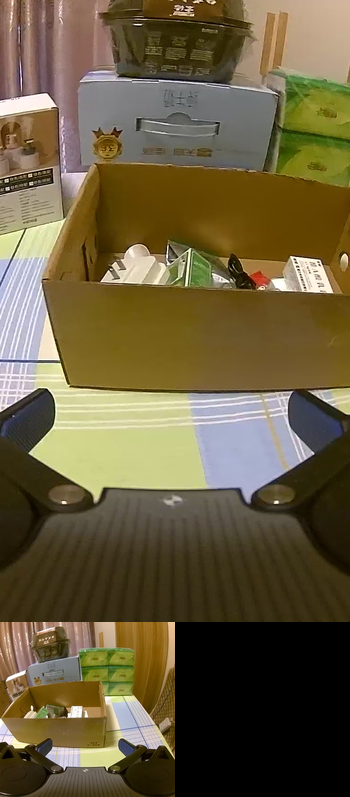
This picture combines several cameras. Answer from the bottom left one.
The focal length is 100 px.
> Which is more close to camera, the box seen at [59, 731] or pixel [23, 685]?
The box seen at [59, 731] is closer to the camera.
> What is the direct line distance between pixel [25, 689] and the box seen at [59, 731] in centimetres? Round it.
They're about 41 centimetres apart.
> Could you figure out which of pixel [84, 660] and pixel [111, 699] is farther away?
Pixel [111, 699] is the farther one.
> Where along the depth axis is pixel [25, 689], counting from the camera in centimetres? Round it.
It's about 49 centimetres away.
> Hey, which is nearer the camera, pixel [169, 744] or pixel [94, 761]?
It's pixel [94, 761].
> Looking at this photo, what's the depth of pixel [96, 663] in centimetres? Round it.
43 centimetres from the camera.
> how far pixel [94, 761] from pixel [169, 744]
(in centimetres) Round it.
It's about 71 centimetres.
